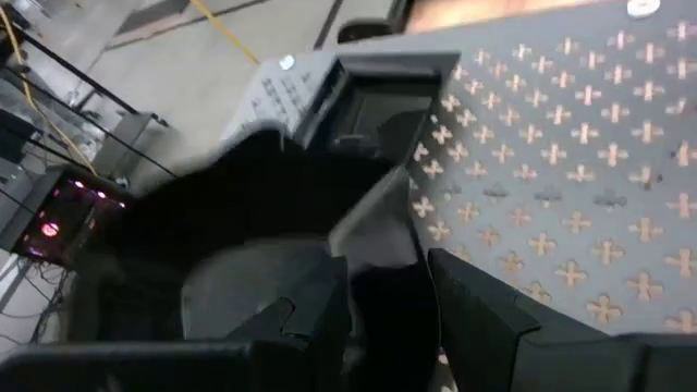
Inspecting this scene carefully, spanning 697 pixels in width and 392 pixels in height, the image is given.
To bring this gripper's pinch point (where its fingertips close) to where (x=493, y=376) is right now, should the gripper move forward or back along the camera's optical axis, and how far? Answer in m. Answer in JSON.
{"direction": "back", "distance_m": 0.043}

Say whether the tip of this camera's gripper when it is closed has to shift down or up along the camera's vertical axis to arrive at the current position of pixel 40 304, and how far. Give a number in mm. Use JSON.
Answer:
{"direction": "down", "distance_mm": 589}

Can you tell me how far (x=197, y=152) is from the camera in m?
2.151

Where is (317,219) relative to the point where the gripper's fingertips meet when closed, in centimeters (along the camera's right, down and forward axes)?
(-2.2, -1.2, 1.4)

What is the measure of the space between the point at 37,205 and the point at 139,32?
289.5 centimetres

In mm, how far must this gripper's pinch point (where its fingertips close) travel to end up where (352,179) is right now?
30

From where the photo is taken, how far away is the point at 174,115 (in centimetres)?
252.8

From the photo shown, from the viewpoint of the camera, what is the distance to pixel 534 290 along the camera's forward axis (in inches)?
4.00

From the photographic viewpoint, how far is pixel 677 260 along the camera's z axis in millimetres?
89

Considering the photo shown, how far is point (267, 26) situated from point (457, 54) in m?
2.705

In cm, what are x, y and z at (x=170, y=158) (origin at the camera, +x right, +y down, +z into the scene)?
(-117.2, -26.7, 227.6)

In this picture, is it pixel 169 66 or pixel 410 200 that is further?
pixel 169 66

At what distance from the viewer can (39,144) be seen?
215.3 cm

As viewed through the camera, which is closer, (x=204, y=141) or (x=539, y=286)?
(x=539, y=286)

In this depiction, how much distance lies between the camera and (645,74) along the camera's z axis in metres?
0.113

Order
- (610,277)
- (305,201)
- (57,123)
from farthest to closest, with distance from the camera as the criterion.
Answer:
1. (57,123)
2. (305,201)
3. (610,277)

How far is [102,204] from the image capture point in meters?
1.921

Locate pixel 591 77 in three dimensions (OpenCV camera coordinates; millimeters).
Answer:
(83, -42, 121)

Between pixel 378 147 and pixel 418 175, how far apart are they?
0.073ft

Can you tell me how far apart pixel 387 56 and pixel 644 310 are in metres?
0.135

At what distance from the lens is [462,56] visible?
0.152 metres

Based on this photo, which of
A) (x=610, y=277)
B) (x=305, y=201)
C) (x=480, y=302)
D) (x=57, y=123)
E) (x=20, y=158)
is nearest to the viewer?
(x=480, y=302)

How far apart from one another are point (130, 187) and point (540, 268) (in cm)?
270.8

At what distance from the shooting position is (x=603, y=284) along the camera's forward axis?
0.094 metres

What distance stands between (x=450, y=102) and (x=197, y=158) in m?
2.211

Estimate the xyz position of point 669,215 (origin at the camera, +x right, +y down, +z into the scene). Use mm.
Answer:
(86, 4, 94)
